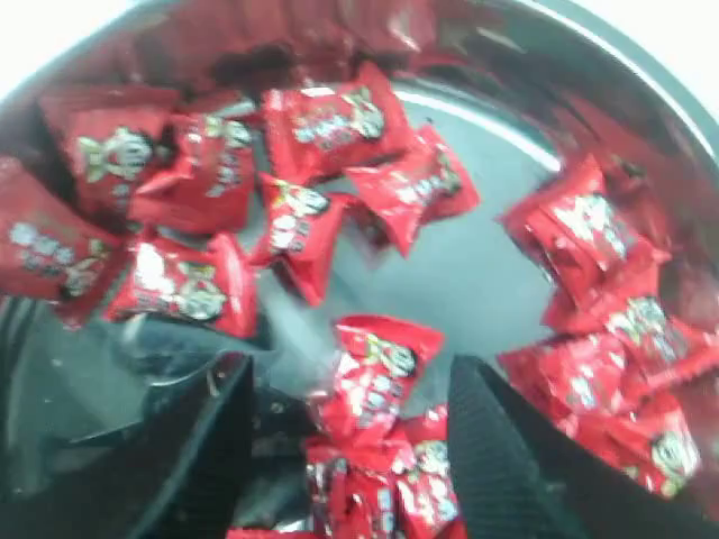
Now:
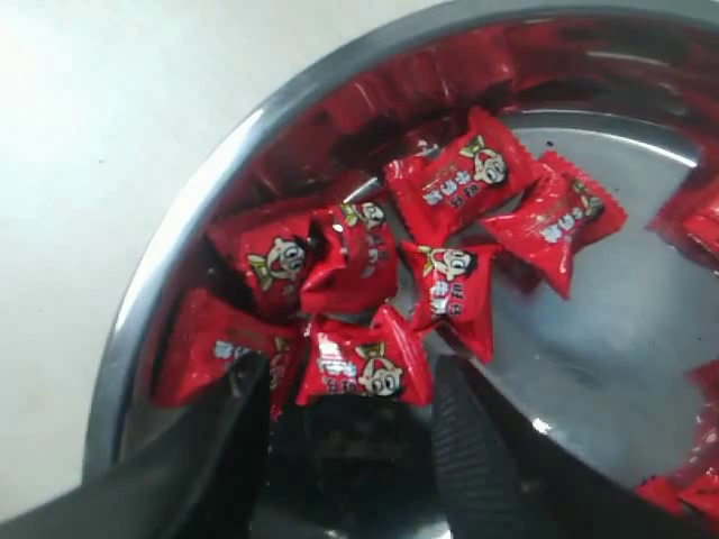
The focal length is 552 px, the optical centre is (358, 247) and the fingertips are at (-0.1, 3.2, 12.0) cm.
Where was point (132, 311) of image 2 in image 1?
out of view
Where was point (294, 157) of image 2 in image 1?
[167, 49]
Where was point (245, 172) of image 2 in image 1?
[108, 45]
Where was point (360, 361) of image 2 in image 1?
[181, 279]
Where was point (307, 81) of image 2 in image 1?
out of view
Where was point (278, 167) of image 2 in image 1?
[144, 53]
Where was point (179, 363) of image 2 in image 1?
out of view
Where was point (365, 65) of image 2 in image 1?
out of view
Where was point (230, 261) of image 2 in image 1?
[59, 138]
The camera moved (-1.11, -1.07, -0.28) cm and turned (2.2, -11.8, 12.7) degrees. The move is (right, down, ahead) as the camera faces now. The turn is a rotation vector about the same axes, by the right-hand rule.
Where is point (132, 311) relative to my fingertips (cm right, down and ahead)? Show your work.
Match in image 1: out of view, so can't triangulate
Estimated depth ≈ 13.1 cm
Right of the camera = (x - centre x) * depth / focal length = (132 - 358) * 13.1 / 552 = -5.4 cm
Down from the camera = (y - centre y) * depth / focal length = (311 - 247) * 13.1 / 552 = 1.5 cm
Offset = (right, down, depth) - fingertips = (-5.4, 1.5, 13.1) - (-0.1, 3.2, 12.0) = (-5.3, -1.7, 1.1) cm
Between the fingers? no
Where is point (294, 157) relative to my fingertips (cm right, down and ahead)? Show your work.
Match in image 1: (167, 49)
Lens distortion: small
Corrected for the turn = (167, 49) rotated by (-2.2, 11.8, -12.7) degrees = (255, 114)
Parallax in y = 114 - 157 = -43 px
Pixels from centre = 114 - 247 = -133 px
Depth = (focal length * move down - pixels from centre * move ahead) / parallax = (552 * (-1.07) - (-133) * (-0.28)) / (-43) = (-590.64 - 37.24) / (-43) = -627.88 / (-43) = 14.6 cm
Right of the camera = (x - centre x) * depth / focal length = (294 - 358) * 14.6 / 552 = -1.7 cm
Down from the camera = (y - centre y) * depth / focal length = (157 - 247) * 14.6 / 552 = -2.4 cm
Offset = (right, down, depth) - fingertips = (-1.7, -2.4, 14.6) - (-0.1, 3.2, 12.0) = (-1.6, -5.6, 2.6) cm
Between the fingers? no
